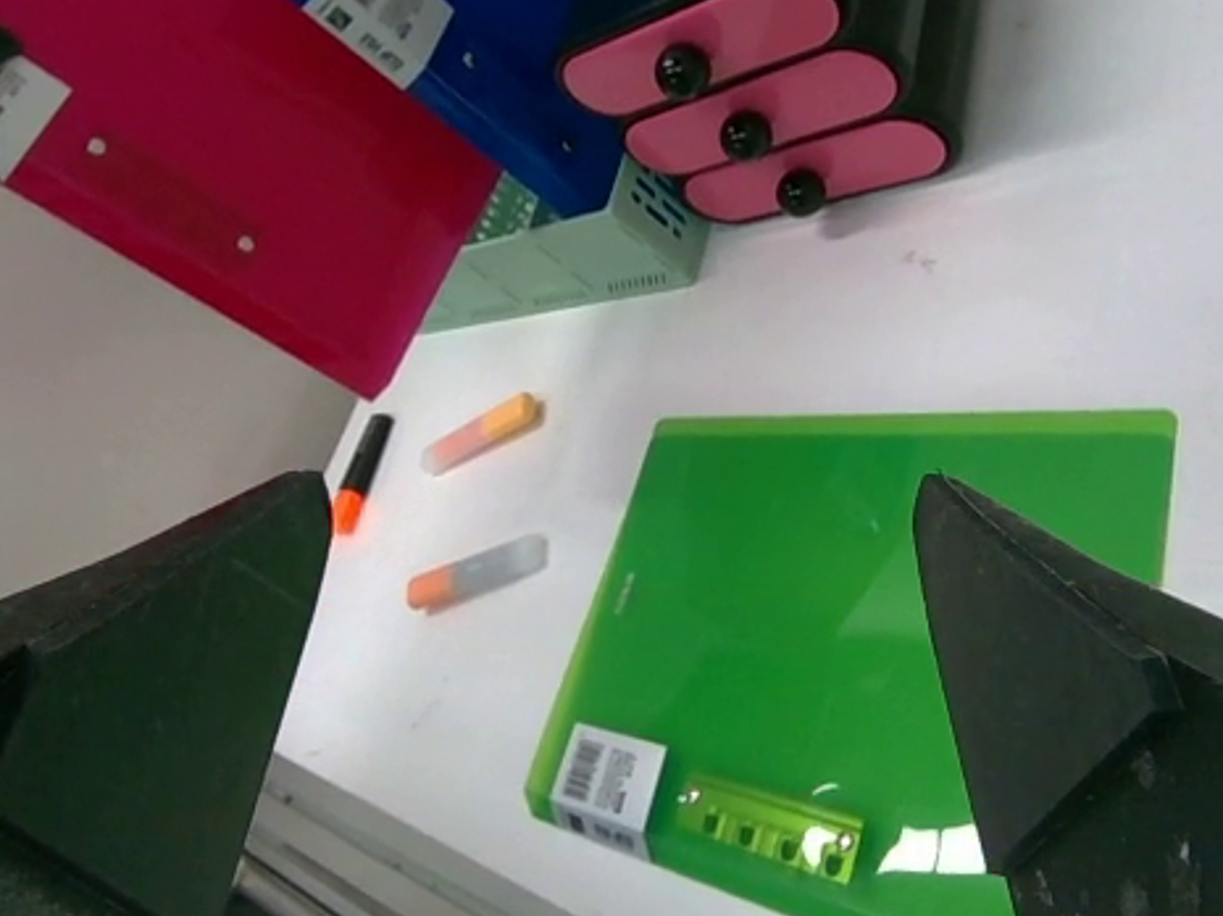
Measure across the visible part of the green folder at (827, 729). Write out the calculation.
Physical span ~ 24.3 cm
Opposite edges: (773, 906), (923, 418)
Span in the image = sqrt((923 - 773)**2 + (906 - 418)**2) = 511 px
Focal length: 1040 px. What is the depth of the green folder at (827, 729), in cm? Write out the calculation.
Depth = focal length * physical span / span in the image = 1040 * 24.3 / 511 = 49.5 cm
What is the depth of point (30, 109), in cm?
49.8
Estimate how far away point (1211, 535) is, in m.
0.417
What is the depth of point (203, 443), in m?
0.891
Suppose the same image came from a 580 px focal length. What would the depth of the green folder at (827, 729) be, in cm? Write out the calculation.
Depth = focal length * physical span / span in the image = 580 * 24.3 / 511 = 27.6 cm
